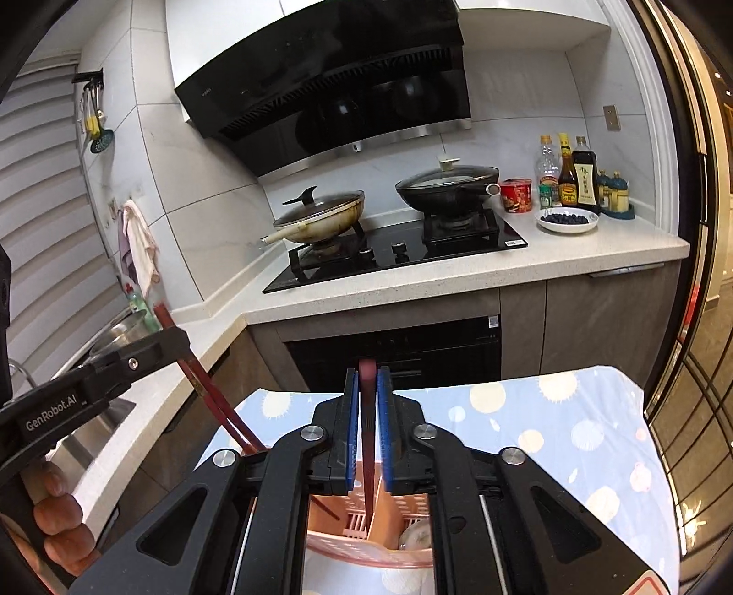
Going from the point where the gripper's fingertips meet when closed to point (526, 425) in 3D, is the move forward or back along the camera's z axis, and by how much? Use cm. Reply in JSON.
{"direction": "forward", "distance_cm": 17.2}

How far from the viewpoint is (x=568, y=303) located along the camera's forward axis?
56.3 cm

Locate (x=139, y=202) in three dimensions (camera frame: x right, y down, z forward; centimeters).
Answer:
(-71.6, -32.9, 62.9)

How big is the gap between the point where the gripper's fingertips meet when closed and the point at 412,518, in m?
0.215

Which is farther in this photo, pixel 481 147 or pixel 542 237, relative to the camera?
pixel 481 147

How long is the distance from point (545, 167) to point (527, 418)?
964mm

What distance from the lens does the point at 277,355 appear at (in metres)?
0.824

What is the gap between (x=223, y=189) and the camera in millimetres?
889

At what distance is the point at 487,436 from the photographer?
30.9 cm

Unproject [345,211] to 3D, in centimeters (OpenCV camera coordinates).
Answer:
(-6.9, -28.7, 81.5)

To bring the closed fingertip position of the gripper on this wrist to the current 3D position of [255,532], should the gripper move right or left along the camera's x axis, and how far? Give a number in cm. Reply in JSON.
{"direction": "left", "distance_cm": 2.5}

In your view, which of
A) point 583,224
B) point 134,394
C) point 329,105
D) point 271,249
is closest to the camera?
point 134,394

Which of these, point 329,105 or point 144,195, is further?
point 329,105

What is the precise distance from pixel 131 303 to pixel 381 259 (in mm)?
932

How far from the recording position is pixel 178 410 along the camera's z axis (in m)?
0.491

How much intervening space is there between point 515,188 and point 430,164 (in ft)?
1.111

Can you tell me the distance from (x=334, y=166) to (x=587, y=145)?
0.958m

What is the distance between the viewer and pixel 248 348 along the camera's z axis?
76.9 centimetres

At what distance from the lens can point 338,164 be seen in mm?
1041

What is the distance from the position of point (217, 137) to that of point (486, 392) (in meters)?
1.116

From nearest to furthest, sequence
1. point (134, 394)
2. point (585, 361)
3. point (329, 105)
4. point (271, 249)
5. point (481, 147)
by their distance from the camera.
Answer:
point (134, 394) → point (585, 361) → point (329, 105) → point (481, 147) → point (271, 249)

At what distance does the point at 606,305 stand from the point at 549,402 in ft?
1.465

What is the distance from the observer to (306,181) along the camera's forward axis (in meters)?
1.102

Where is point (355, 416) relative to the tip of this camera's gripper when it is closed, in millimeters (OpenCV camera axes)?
(-5, -1, -40)

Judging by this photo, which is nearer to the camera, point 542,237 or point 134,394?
point 134,394

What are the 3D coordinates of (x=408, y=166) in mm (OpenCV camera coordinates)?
(155, -549, 999)

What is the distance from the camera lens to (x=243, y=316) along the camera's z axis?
29.49 inches
